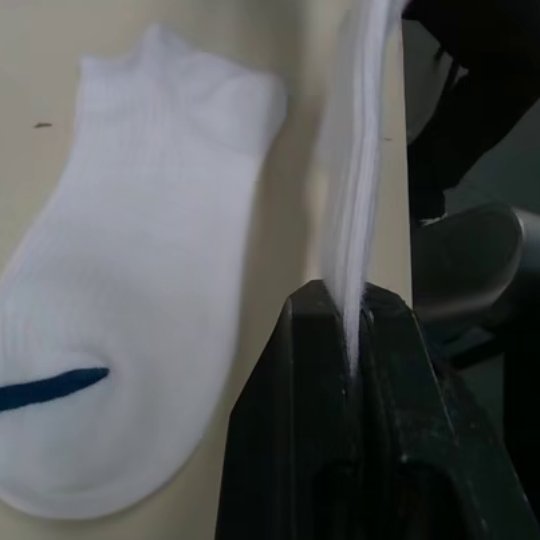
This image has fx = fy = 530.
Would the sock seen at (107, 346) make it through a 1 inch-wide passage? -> no
